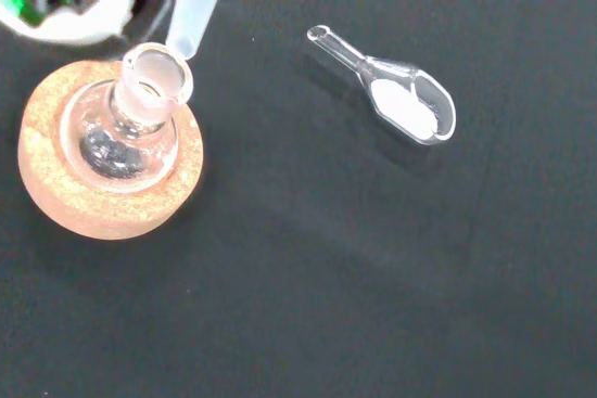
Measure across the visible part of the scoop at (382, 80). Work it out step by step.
Actual size ≈ 10.8 cm
Opposite edges: (312, 28), (452, 131)
Size in pixels = √((452 − 312)² + (131 − 28)²) = 174 px
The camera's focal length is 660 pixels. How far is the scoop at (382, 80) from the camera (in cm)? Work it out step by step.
Distance from the camera = focal length × actual size / size in pixels = 660 × 10.8 / 174 = 41.0 cm
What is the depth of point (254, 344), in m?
0.341
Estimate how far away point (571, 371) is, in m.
0.440
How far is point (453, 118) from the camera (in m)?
0.425
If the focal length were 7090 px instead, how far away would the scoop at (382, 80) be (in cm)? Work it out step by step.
Distance from the camera = focal length × actual size / size in pixels = 7090 × 10.8 / 174 = 440.1 cm
